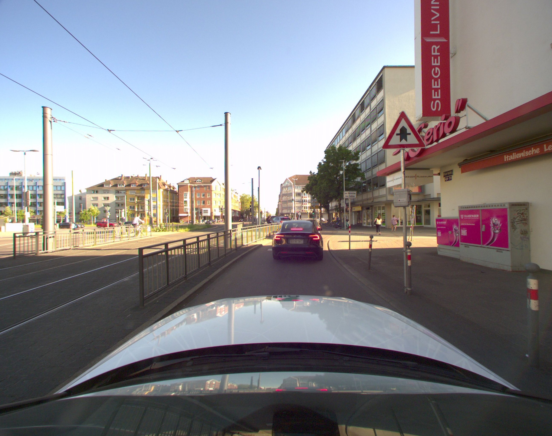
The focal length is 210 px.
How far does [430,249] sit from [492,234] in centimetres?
360

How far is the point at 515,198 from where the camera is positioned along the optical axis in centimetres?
548

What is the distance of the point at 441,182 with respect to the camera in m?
7.89

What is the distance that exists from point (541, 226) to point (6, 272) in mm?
14074

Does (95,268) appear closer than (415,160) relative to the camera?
Yes

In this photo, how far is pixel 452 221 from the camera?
7.00 metres

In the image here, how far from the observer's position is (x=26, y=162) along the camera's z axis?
70.4 feet

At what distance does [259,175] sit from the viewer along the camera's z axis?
13039 mm

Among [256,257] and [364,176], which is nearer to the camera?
[256,257]

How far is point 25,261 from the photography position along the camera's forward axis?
23.8 ft

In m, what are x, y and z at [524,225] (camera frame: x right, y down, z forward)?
(6.21, 0.22, 5.23)

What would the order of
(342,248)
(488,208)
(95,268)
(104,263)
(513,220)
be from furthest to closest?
(342,248), (104,263), (95,268), (488,208), (513,220)

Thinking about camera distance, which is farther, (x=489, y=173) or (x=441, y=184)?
(x=441, y=184)

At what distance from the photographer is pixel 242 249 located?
928cm

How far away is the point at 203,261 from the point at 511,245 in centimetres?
818

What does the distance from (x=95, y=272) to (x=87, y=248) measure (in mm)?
6776

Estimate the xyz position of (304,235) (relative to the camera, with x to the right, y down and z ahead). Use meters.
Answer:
(0.82, 0.64, 6.92)

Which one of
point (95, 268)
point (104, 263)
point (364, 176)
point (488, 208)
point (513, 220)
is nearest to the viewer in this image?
point (513, 220)

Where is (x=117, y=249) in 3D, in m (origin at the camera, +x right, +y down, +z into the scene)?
(-8.02, 1.58, 10.16)

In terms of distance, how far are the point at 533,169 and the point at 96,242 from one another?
20.0 metres

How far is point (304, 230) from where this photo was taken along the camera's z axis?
6958 millimetres

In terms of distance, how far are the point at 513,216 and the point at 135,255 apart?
1205 cm

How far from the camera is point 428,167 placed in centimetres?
803
